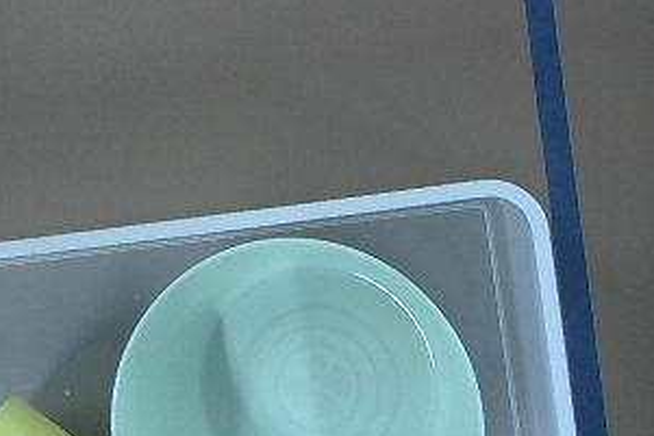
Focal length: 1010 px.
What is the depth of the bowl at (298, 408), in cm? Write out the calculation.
Actual size ≈ 12.1 cm
Opposite edges: (109, 411), (481, 411)
Size in pixels = 481 - 109 = 372 px
Depth = focal length × actual size / size in pixels = 1010 × 12.1 / 372 = 32.9 cm
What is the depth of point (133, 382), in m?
0.336
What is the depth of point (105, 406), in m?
0.370
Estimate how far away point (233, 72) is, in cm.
37.1
